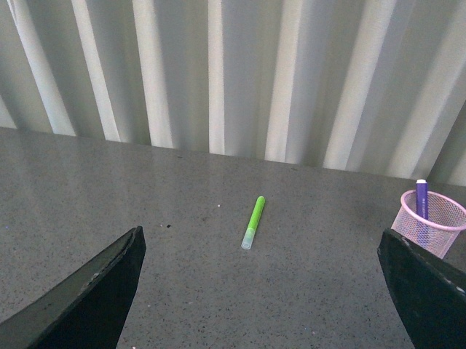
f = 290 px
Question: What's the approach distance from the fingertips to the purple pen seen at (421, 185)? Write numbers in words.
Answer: Thirty centimetres

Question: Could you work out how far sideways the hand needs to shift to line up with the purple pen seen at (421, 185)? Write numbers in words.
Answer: Right: twenty-eight centimetres

